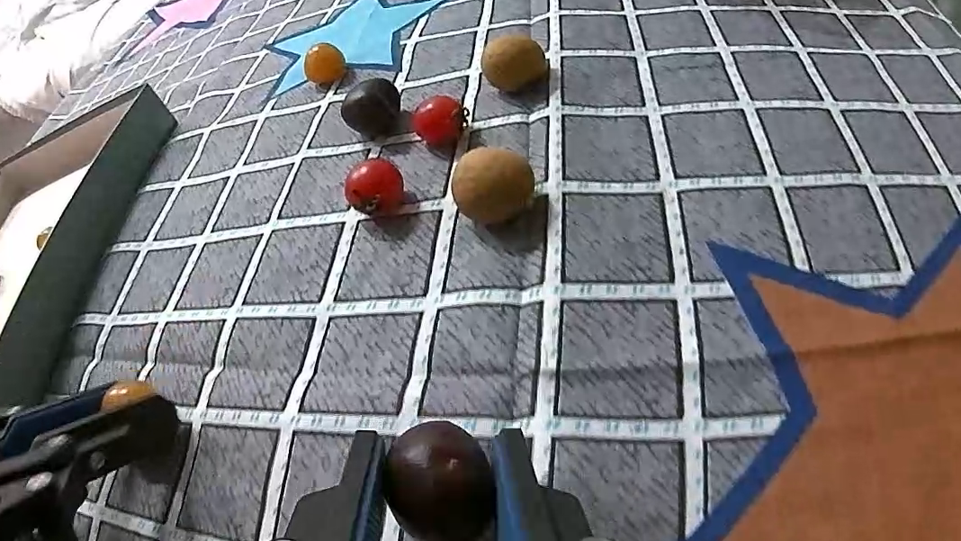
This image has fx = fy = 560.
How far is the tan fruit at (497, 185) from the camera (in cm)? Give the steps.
True span ~ 2.7 cm
Endpoints: (451, 185), (534, 185)
Apparent span = 534 - 451 = 83 px
Depth = focal length * true span / apparent span = 560 * 2.7 / 83 = 18.2 cm
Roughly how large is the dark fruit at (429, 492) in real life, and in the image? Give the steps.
True span ~ 2.3 cm
Endpoints: (395, 516), (485, 456)
Apparent span = sqrt((485 - 395)**2 + (516 - 456)**2) = 108 px
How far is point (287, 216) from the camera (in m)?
0.223
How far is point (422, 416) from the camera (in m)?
0.153
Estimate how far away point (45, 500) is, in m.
0.096
